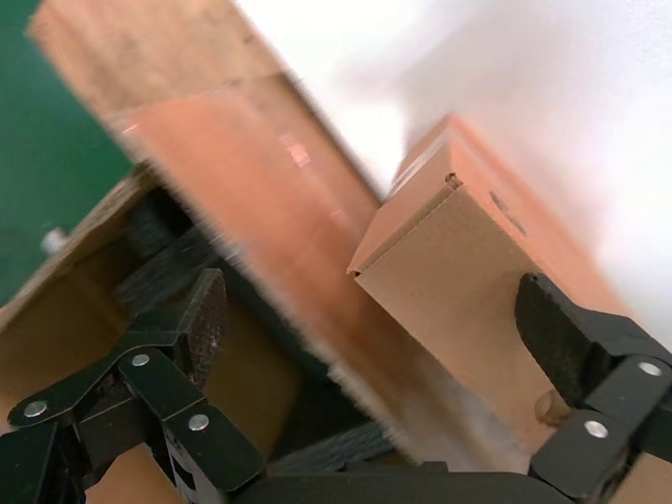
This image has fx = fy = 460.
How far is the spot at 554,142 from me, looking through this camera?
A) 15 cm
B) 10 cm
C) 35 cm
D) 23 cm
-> C
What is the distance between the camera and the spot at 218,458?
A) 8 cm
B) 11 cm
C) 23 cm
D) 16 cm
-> A
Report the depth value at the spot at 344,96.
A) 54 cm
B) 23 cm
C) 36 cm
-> C
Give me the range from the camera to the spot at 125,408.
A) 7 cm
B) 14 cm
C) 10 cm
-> C
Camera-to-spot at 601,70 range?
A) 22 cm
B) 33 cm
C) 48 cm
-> B
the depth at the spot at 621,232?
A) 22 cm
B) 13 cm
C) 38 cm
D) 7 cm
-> C
